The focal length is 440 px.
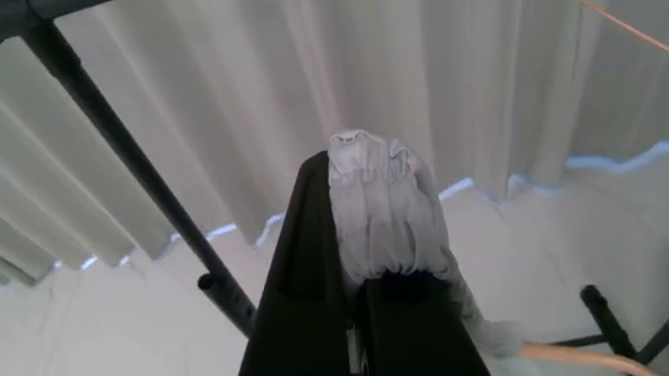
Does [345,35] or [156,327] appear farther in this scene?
[156,327]

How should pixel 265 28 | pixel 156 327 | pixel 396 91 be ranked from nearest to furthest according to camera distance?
pixel 265 28 < pixel 396 91 < pixel 156 327

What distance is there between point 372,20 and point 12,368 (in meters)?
1.567

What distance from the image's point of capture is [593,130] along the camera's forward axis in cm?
133.2

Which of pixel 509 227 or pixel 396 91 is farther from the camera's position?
pixel 509 227

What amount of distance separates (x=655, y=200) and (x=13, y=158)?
1.865 meters

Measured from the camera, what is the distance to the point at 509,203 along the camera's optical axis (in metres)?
1.429

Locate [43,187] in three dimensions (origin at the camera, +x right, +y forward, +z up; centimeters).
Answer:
(-88.0, 123.2, 0.1)

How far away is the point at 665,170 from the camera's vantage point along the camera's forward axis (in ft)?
4.634

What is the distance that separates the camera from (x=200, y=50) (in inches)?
40.64

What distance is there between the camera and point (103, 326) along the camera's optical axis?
1.402 meters

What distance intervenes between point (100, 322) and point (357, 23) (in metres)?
1.260

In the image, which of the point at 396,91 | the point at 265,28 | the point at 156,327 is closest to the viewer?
the point at 265,28

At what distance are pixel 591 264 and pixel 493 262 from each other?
25.1 centimetres

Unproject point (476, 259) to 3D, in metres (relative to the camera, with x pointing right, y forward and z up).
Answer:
(0.418, 1.330, -0.212)

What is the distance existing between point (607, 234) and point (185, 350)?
1291 millimetres

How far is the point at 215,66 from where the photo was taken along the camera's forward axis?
3.515 feet

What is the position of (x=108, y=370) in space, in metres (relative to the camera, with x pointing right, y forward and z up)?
(-0.706, 1.303, -0.570)

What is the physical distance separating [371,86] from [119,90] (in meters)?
0.653

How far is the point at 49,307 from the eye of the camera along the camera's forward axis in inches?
58.30

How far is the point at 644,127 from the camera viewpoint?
52.14 inches

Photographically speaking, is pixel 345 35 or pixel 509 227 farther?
pixel 509 227

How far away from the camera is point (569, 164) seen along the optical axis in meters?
1.469
